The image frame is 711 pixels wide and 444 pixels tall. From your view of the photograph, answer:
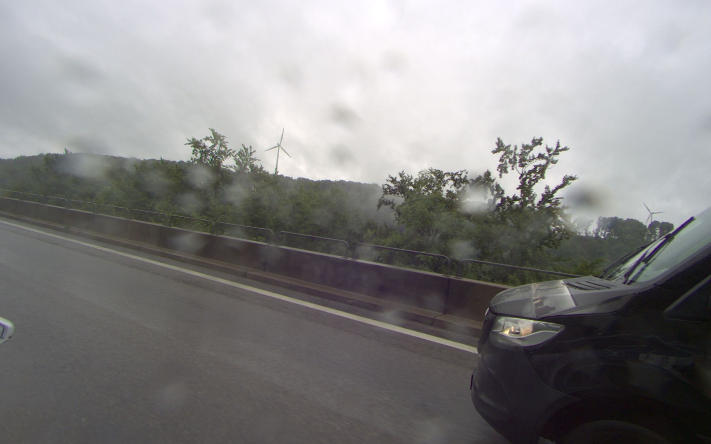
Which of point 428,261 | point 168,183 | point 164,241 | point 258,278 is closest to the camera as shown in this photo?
point 258,278

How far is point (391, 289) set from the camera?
788 centimetres

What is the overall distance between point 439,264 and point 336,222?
20.5 feet

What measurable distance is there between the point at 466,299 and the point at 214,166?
21.6 m

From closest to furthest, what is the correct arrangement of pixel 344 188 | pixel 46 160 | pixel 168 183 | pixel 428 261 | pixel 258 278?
pixel 258 278
pixel 428 261
pixel 344 188
pixel 168 183
pixel 46 160

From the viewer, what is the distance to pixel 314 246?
20.2 metres

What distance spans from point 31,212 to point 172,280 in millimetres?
15495

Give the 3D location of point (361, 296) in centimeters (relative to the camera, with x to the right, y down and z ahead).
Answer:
(10, 139, 809)

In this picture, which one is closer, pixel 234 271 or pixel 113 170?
pixel 234 271

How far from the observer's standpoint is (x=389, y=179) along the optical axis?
59.7ft

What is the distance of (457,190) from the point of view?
19.4 metres

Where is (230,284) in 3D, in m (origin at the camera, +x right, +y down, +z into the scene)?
(-2.84, 1.13, 8.23)

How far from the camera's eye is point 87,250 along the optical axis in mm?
10709

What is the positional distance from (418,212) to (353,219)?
4.74m

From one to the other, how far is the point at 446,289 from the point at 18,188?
41472mm

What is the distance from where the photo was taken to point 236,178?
2428 cm

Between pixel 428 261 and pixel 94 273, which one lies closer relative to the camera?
pixel 94 273

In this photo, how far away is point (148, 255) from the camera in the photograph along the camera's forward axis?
11.2 meters

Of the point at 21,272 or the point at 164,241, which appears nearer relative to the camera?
the point at 21,272

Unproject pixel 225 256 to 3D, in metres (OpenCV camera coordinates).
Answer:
(-3.83, 0.70, 10.65)

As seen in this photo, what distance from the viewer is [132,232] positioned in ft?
43.6

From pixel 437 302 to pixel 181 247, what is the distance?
8563 mm

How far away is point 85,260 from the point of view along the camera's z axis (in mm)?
8859
